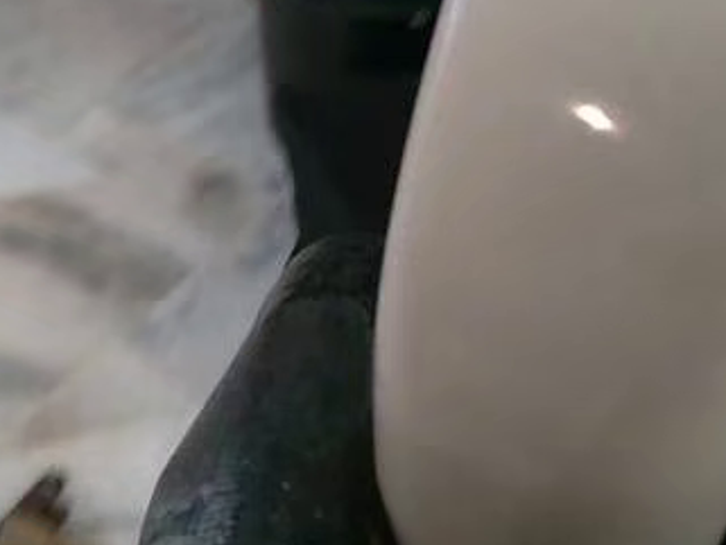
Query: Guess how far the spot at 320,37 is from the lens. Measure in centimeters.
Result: 97.7
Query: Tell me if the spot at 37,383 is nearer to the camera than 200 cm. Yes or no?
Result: Yes.
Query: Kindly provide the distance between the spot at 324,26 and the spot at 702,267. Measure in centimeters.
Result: 92.5
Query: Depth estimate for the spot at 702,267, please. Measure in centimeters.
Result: 7.5
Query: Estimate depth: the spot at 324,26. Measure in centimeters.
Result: 96.1
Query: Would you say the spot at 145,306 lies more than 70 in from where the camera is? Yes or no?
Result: No.
